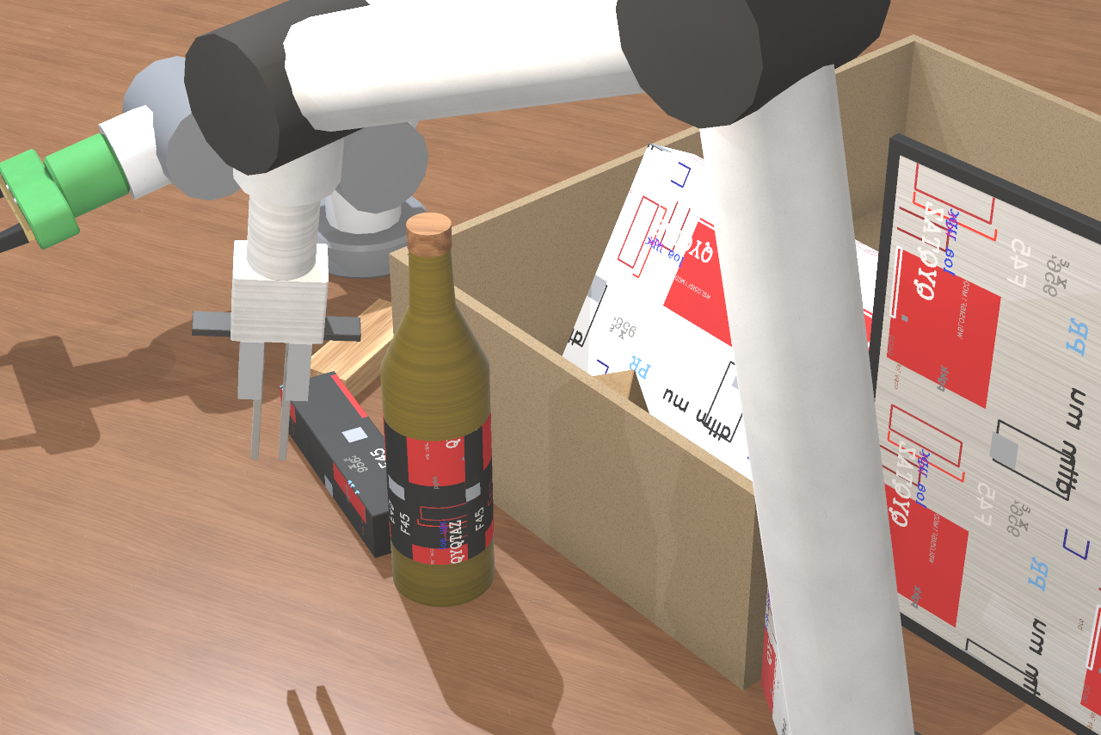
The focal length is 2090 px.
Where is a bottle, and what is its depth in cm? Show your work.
Position in the image: (437, 434)
Edges: (383, 412), (490, 406)
Apparent size = sqrt((490 - 383)^2 + (412 - 406)^2) = 107 px
Physical size ≈ 7.4 cm
Depth = focal length * physical size / apparent size = 2090 * 7.4 / 107 = 144.5 cm
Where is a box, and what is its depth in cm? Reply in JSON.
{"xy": [345, 456], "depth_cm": 161.3}
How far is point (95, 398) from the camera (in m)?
1.75
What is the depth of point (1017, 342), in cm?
121.5
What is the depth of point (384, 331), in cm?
178.7
